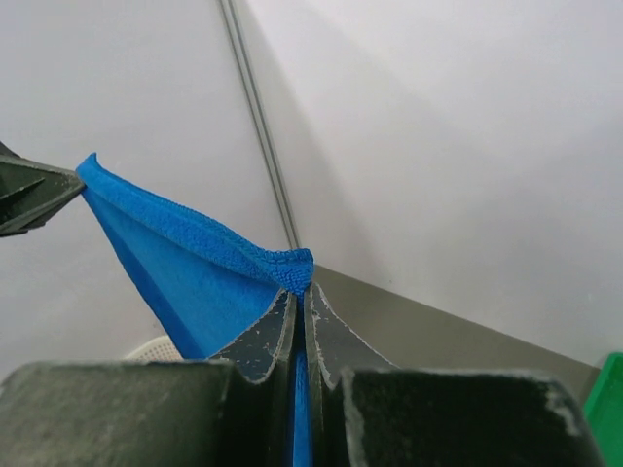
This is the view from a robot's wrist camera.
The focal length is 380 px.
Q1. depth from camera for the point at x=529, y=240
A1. 69.9 cm

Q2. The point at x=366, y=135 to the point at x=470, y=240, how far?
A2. 31.2 cm

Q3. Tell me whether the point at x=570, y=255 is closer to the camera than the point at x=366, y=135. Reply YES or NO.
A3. YES

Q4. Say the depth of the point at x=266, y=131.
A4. 103.4 cm

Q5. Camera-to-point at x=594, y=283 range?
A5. 65.9 cm

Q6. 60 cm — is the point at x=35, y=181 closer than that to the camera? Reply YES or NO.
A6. YES

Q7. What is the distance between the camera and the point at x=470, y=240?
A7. 78.5 cm

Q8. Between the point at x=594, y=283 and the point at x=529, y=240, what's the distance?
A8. 12.6 cm

